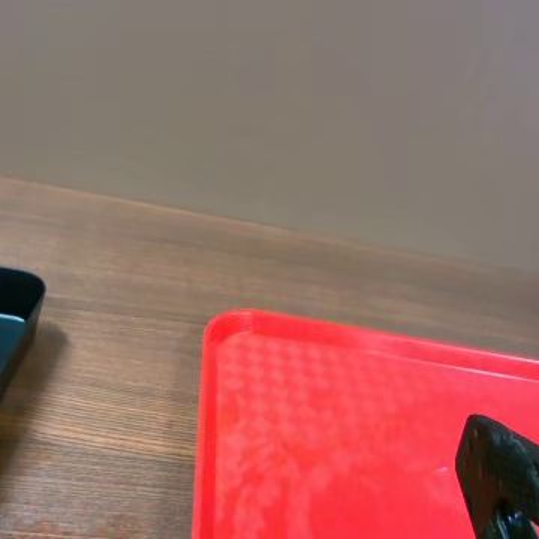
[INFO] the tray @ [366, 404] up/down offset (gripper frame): 18.0cm down
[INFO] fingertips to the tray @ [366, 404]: 30.2cm
